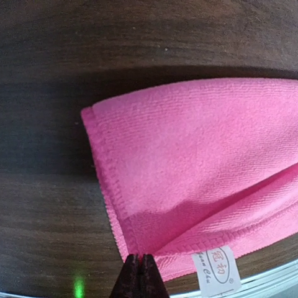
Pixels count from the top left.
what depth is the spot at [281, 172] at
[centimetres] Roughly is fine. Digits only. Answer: 13
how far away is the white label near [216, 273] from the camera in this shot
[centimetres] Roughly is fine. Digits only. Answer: 10
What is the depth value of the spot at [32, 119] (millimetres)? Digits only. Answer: 96
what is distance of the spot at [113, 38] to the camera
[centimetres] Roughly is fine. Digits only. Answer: 9
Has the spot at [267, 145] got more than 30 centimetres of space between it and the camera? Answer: No.
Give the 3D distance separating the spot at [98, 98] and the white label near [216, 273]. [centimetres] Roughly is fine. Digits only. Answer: 11
